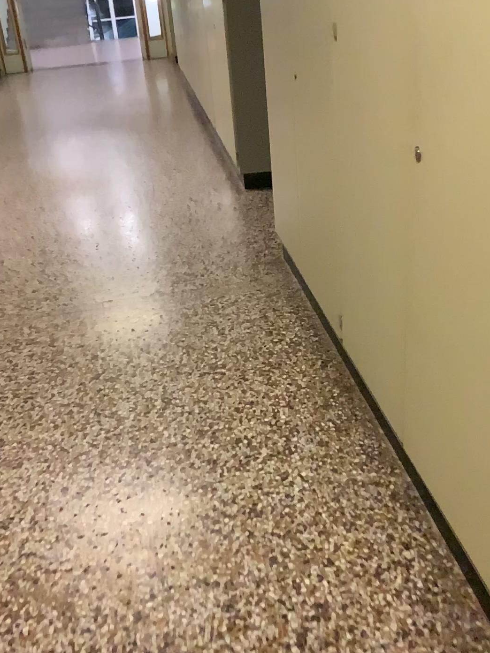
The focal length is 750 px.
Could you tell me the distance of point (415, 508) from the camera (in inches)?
79.8

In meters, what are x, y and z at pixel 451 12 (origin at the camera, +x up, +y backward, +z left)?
(0.56, -1.37, -0.37)

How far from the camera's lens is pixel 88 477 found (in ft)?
7.56

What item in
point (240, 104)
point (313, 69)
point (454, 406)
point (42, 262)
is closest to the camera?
point (454, 406)

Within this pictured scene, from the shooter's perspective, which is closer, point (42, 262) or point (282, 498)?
point (282, 498)

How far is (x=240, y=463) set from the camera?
7.53ft

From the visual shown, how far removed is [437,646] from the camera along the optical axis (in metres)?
1.62

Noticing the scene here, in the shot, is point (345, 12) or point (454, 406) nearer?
point (454, 406)

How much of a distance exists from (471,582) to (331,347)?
1.32m

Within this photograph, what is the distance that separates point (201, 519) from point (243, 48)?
7.79 ft

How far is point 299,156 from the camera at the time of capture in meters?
2.78

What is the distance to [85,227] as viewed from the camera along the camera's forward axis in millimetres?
4574

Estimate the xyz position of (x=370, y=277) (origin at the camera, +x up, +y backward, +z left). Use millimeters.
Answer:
(141, -2146, -357)

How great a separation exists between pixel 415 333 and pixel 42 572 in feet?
3.74

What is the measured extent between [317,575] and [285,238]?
1.66 m

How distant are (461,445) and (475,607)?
1.33 ft

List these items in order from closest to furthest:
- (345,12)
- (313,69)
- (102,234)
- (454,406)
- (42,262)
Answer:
1. (454,406)
2. (345,12)
3. (313,69)
4. (42,262)
5. (102,234)

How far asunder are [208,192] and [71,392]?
2.45 m

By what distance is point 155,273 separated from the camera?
3.82 meters

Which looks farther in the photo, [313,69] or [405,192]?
[313,69]

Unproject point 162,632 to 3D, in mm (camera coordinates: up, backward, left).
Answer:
(-716, -1725, 194)

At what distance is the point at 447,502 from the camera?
173 cm

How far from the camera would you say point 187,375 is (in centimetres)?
283
